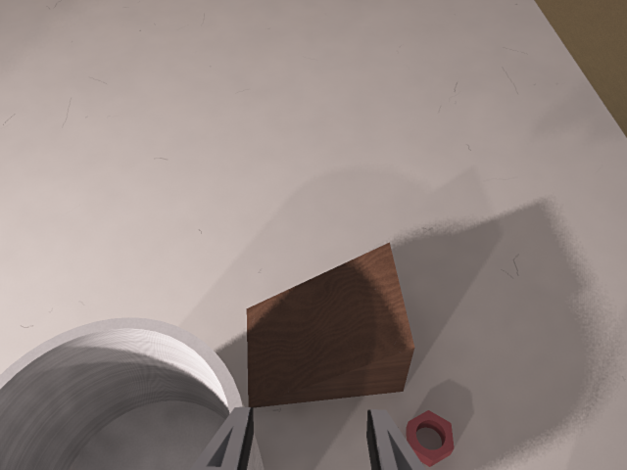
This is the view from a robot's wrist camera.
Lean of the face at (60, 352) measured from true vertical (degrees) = 1°
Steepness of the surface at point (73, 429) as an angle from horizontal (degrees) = 88°
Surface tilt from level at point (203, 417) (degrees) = 0°
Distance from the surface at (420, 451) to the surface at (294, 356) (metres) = 0.071 m
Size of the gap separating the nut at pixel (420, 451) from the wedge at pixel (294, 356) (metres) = 0.016 m
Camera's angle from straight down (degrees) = 38°
